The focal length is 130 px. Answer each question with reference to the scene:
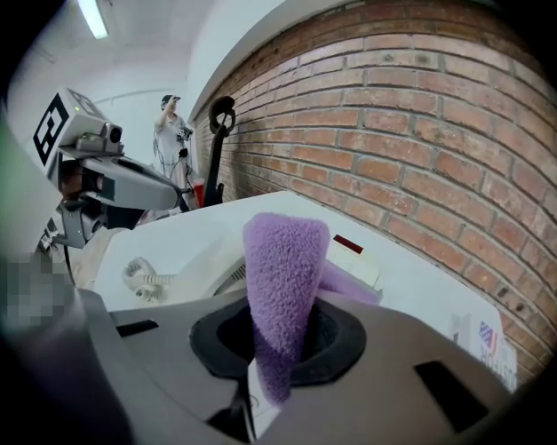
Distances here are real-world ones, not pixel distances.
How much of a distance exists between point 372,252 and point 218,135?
0.62 meters

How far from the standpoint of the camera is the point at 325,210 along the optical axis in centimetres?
40.8

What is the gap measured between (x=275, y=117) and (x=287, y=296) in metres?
0.62

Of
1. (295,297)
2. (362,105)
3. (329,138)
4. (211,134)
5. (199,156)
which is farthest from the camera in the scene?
(199,156)

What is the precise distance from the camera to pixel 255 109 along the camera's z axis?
551 mm

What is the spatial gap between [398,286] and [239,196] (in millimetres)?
998

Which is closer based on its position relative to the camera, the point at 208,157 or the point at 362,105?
the point at 362,105

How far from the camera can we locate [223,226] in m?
0.31

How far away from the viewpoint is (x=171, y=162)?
130.8cm

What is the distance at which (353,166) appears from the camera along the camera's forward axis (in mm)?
316

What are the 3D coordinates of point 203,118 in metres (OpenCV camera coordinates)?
(-0.986, -1.352, 1.354)

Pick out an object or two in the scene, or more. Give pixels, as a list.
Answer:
- coiled cord [142,275]

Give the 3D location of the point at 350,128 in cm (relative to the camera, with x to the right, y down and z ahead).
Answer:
(18.9, -24.9, 28.2)

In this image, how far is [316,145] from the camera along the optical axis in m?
0.38

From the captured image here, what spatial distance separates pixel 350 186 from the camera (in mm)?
340

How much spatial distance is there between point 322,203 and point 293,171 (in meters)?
0.17

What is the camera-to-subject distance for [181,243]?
0.789 ft

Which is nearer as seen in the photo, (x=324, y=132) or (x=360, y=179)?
(x=360, y=179)
